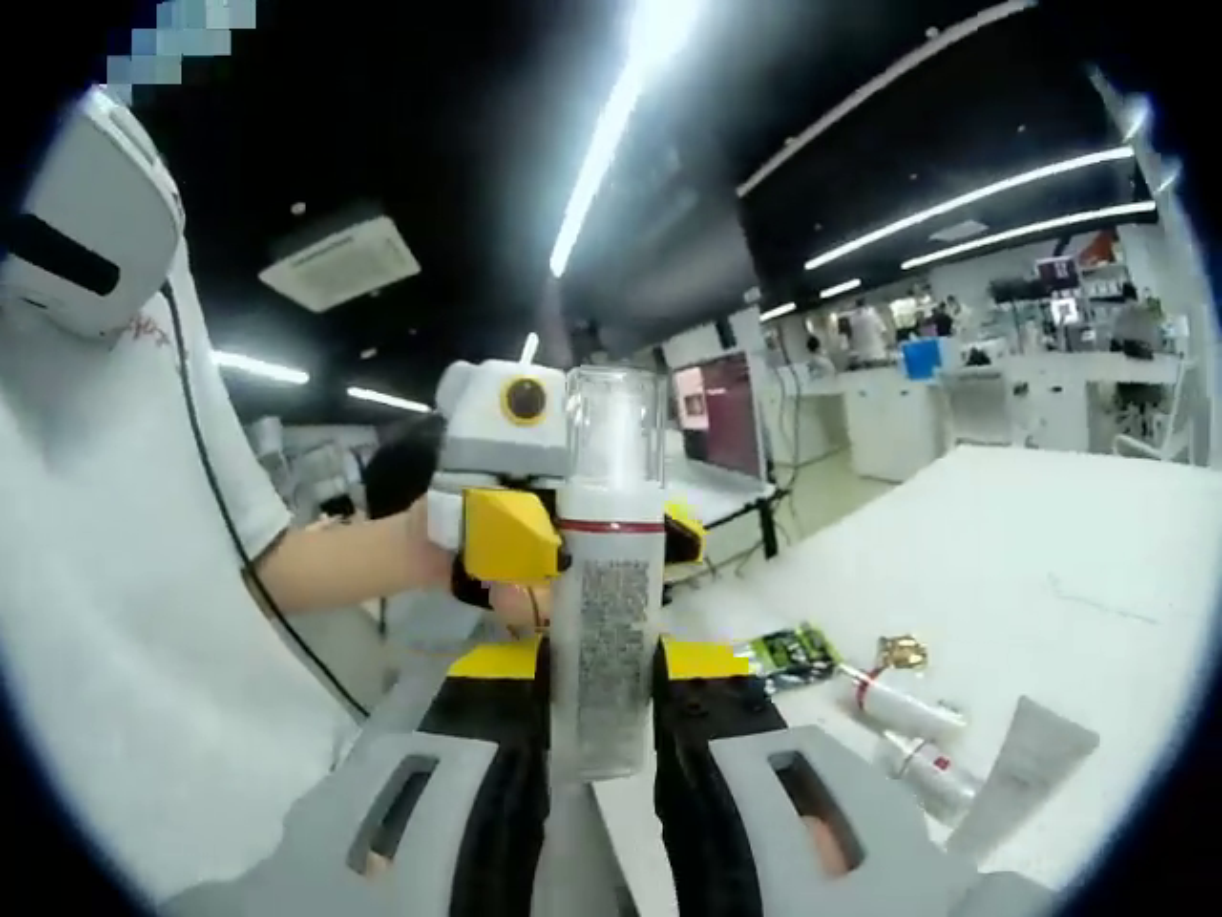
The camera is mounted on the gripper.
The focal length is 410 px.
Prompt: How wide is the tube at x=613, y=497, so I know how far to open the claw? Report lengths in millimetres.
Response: 24 mm

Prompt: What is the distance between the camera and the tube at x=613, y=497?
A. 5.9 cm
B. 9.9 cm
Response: B.

